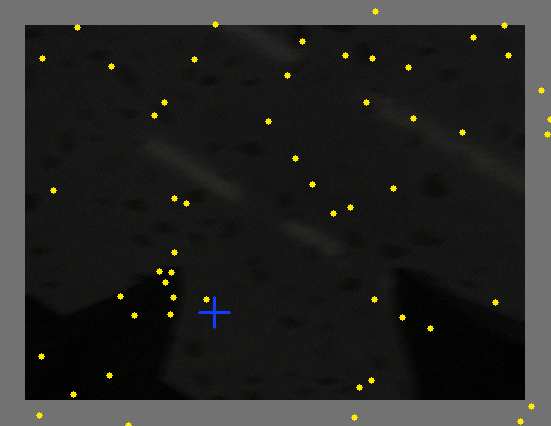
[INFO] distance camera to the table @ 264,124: 11 inches.
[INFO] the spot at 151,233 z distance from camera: 13 inches.
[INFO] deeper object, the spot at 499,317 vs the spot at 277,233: The spot at 277,233.
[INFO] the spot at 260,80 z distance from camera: 11 inches.
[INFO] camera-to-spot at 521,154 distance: 10 inches.
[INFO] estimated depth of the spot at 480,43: 10 inches.
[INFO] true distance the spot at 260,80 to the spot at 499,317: 9 inches.
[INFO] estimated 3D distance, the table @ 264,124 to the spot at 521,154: 7 inches.
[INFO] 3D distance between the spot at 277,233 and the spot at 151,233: 4 inches.
